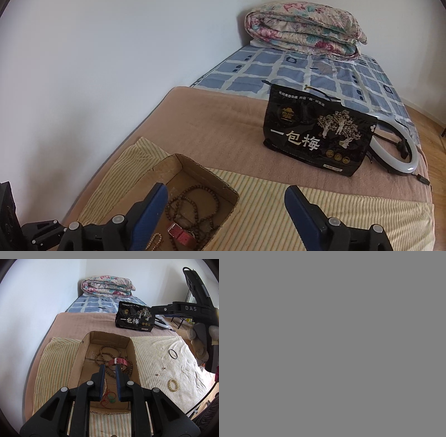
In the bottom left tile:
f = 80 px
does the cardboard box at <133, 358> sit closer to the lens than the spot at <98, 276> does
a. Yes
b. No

a

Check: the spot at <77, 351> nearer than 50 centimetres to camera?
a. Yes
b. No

a

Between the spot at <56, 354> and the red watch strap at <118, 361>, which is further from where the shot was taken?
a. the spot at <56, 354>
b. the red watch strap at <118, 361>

a

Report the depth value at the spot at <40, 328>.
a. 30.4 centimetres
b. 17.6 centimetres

a

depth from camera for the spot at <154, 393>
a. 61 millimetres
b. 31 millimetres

a

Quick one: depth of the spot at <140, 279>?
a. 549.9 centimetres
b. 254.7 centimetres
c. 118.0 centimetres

c

